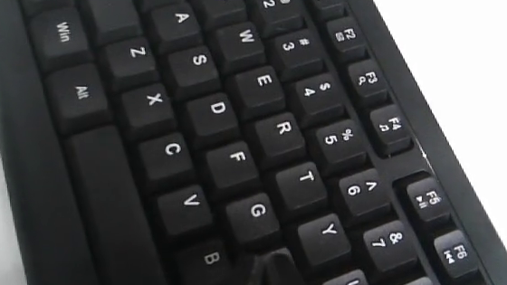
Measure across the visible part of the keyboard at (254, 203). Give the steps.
Physical size ≈ 15.4 cm
Endpoints: (12, 203), (480, 203)
Size in the image = 480 - 12 = 468 px
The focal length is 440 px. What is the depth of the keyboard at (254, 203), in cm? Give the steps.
Depth = focal length * physical size / size in the image = 440 * 15.4 / 468 = 14.5 cm
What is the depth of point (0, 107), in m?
0.150
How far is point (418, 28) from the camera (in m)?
0.199
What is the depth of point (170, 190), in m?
0.143
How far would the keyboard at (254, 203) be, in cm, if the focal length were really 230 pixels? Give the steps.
Depth = focal length * physical size / size in the image = 230 * 15.4 / 468 = 7.6 cm
